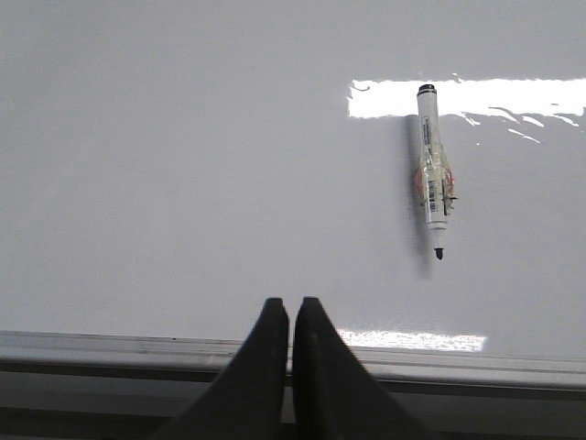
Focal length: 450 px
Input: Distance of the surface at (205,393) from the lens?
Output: Roughly 7.1 cm.
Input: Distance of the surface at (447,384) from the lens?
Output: Roughly 30.8 cm.
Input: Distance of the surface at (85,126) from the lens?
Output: Roughly 36.9 cm.
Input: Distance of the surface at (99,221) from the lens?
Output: Roughly 34.3 cm.
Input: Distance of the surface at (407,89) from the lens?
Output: Roughly 38.7 cm.
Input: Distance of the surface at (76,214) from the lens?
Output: Roughly 34.4 cm.
